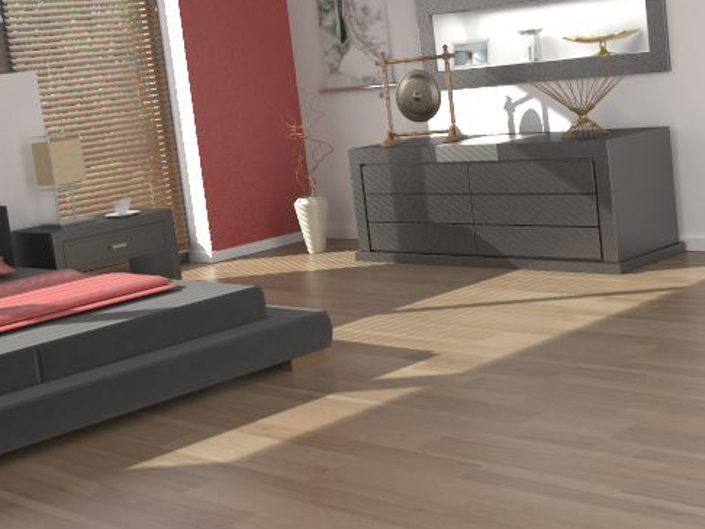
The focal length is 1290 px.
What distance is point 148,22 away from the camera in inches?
292

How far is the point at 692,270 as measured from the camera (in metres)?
5.60

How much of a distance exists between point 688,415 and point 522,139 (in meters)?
2.78

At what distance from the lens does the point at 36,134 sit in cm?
664

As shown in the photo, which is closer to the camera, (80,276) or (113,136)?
(80,276)

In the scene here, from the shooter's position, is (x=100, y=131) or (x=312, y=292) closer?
(x=312, y=292)

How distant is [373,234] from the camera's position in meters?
6.85

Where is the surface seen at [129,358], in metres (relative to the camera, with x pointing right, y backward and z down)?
(-0.74, -4.34, 0.31)

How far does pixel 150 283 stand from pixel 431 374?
1161mm

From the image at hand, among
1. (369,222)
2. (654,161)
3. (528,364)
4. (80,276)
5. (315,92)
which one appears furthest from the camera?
(315,92)

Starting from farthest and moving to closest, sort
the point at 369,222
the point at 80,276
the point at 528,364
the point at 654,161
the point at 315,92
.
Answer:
the point at 315,92 → the point at 369,222 → the point at 654,161 → the point at 80,276 → the point at 528,364

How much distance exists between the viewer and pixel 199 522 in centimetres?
324

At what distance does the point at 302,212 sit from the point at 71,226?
57.1 inches

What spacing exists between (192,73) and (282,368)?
10.2ft

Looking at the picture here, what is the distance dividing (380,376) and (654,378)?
0.97 m

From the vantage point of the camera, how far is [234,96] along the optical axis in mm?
7603

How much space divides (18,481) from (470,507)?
55.8 inches

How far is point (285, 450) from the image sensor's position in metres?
3.75

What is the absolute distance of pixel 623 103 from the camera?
6191 mm

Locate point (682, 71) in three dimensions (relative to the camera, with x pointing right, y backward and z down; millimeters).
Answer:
(1542, -5912, -901)

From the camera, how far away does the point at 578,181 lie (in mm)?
5785

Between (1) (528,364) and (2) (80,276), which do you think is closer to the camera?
(1) (528,364)

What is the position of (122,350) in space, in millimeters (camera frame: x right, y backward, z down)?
(-762, -4343, 283)
